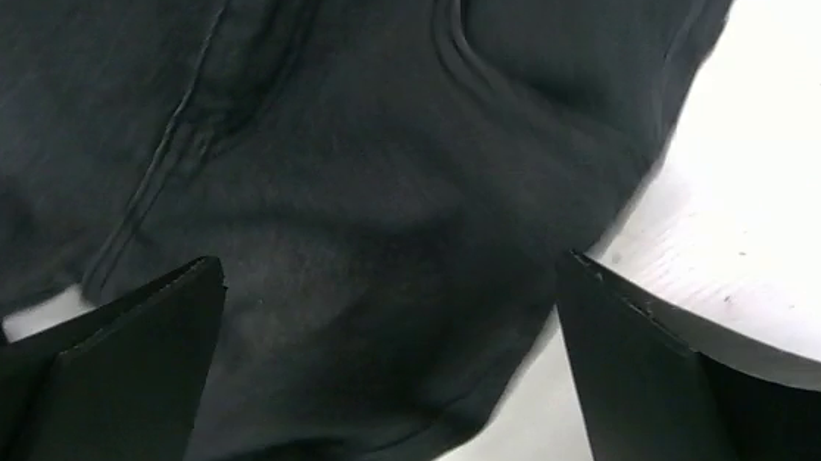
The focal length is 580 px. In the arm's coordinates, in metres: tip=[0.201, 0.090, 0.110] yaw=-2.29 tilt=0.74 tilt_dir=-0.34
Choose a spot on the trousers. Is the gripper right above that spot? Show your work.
Trousers: pixel (378, 69)
Going straight down, the gripper lands at: (465, 201)
Offset right in the picture ~ -0.034 m
Offset up in the picture ~ 0.050 m
Picture right, in the arm's axes = (cos(yaw), sin(yaw)) = (cos(-2.29), sin(-2.29)) = (-0.659, -0.752)
Picture up, in the arm's axes = (-sin(yaw), cos(yaw)) = (0.752, -0.659)
Move = offset right * picture right + offset up * picture up = -0.034 * (-0.659, -0.752) + 0.050 * (0.752, -0.659) = (0.060, -0.007) m
Goal = tip + move = (0.201, 0.090) + (0.060, -0.007) = (0.261, 0.083) m
Length of the move = sqrt(0.060**2 + (-0.007)**2) = 0.060 m
Lined up (within 0.02 m)? 0.060 >= 0.02, so no
